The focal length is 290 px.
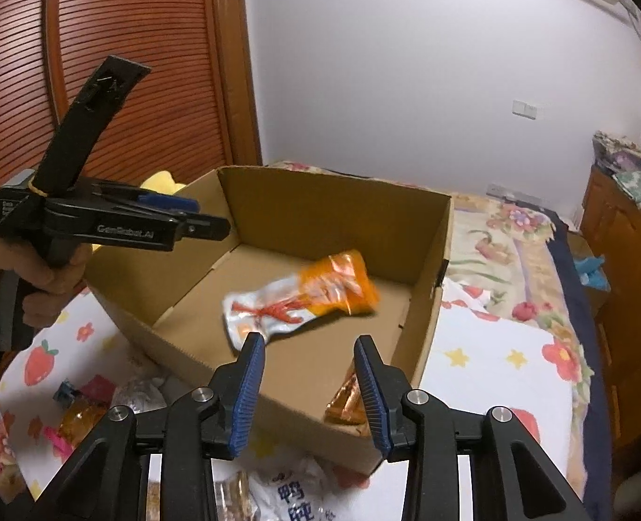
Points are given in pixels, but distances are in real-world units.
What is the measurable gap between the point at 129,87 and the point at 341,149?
2.084 m

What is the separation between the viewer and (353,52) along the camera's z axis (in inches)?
61.05

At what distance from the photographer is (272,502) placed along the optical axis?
152 millimetres

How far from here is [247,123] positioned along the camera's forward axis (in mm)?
1989

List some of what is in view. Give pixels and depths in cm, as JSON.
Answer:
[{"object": "floral sheet", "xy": [495, 368], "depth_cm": 23.8}, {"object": "white snack bag", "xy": [298, 514], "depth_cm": 14.2}]

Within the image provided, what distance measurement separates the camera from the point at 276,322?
0.935 feet

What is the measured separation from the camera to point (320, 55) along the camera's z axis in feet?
5.387

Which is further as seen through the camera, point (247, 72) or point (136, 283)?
point (247, 72)

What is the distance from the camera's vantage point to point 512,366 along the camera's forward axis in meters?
0.236

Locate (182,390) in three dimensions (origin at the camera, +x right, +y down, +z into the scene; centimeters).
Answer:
(-13.6, 12.9, 24.2)

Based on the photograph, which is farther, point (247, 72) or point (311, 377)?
point (247, 72)

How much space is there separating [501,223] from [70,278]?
1254 millimetres

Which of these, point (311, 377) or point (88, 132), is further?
point (311, 377)

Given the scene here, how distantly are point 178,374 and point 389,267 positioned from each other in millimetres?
257

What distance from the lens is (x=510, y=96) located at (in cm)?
128.7

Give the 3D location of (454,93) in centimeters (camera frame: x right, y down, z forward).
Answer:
(85.6, -105.2, 145.8)

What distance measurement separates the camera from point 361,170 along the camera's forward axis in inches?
82.06

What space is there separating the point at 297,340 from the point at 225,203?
0.732 ft
